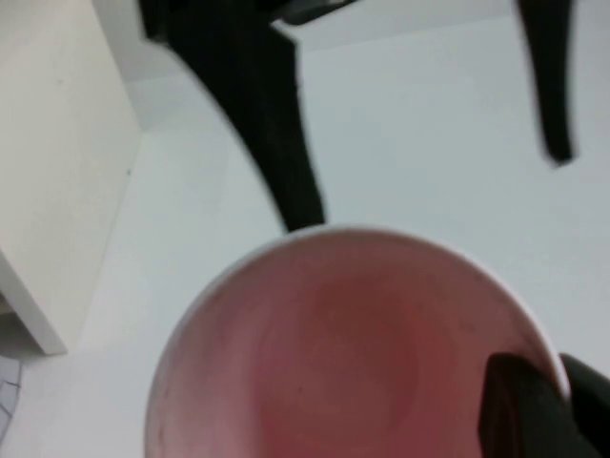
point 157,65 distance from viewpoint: 114.3 cm
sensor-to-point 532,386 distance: 9.7 cm
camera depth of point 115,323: 82.8 cm
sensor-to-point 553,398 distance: 9.3 cm
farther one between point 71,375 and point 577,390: point 71,375
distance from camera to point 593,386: 9.7 cm
